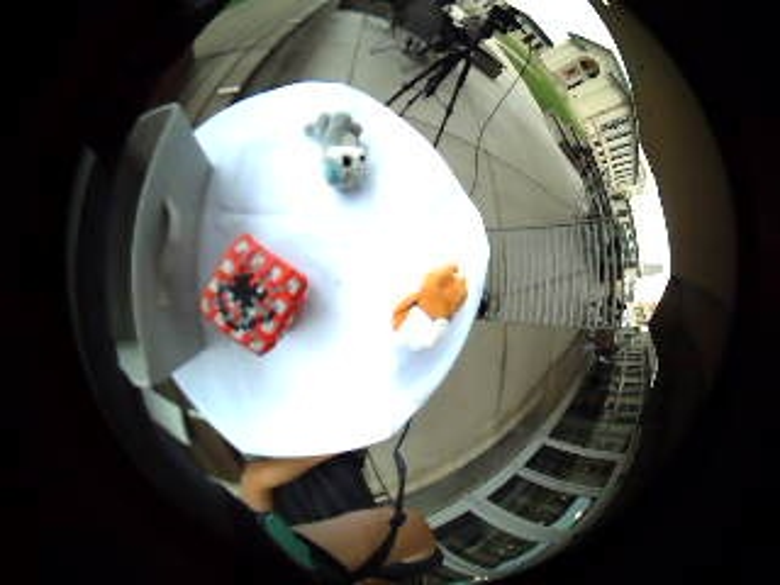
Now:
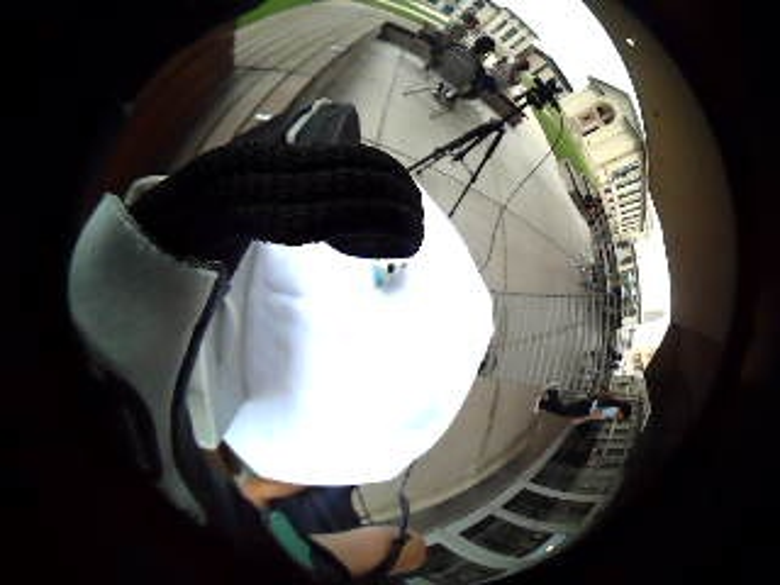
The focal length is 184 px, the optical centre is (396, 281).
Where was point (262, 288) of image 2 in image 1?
[216, 212]
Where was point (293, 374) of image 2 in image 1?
hidden
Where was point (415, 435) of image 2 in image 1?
[412, 377]
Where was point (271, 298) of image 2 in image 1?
[227, 221]
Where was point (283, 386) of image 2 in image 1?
hidden
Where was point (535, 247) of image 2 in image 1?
[527, 193]
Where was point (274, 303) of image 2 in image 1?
[231, 227]
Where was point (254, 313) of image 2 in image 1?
[207, 241]
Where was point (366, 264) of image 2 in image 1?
[324, 171]
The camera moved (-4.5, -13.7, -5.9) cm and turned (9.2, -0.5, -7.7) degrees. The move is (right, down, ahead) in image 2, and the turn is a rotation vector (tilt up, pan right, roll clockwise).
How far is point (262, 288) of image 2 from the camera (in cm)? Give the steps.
Match in image 1: (216, 212)
Lens distortion: too large to triangulate
Depth by eye: about 30.4 cm
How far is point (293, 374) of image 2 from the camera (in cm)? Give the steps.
Match in image 1: hidden, so can't triangulate
Depth by eye: about 30.6 cm
